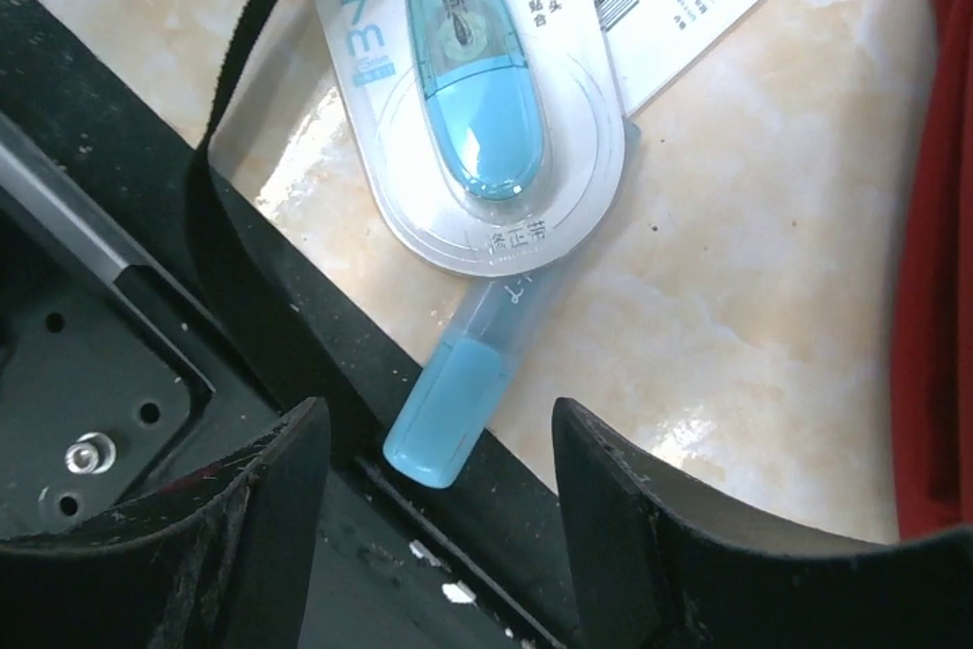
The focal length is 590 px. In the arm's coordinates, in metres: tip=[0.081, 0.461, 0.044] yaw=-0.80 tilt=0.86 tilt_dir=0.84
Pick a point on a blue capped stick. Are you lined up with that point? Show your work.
Blue capped stick: at (458, 406)
Spot straight below the gripper: (447, 400)
Offset right in the image: about 0.004 m
Offset up in the image: about -0.002 m
Image right, in the arm's axes = (cos(yaw), sin(yaw)) = (cos(-0.80), sin(-0.80)) = (0.697, -0.717)
Image up, in the arm's axes = (-sin(yaw), cos(yaw)) = (0.717, 0.697)
Move = offset right * image right + offset up * image up = 0.004 * (0.697, -0.717) + (-0.002) * (0.717, 0.697) = (0.001, -0.004) m
New position = tip + move = (0.081, 0.461) + (0.001, -0.004) = (0.082, 0.457) m
Distance to move = sqrt(0.001^2 + (-0.004)^2) = 0.004 m
Lined up (within 0.02 m)? 0.004 < 0.02, so yes
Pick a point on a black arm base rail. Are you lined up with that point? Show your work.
Black arm base rail: at (60, 352)
Spot straight below the gripper: (447, 400)
Offset right in the image: about -0.120 m
Offset up in the image: about 0.012 m
Image right, in the arm's axes = (cos(yaw), sin(yaw)) = (cos(-0.80), sin(-0.80)) = (0.697, -0.717)
Image up, in the arm's axes = (-sin(yaw), cos(yaw)) = (0.717, 0.697)
Move = offset right * image right + offset up * image up = -0.120 * (0.697, -0.717) + 0.012 * (0.717, 0.697) = (-0.075, 0.094) m
New position = tip + move = (0.081, 0.461) + (-0.075, 0.094) = (0.006, 0.555) m
Distance to move = sqrt((-0.075)^2 + 0.094^2) = 0.120 m
Lined up (within 0.02 m)? 0.120 >= 0.02, so no
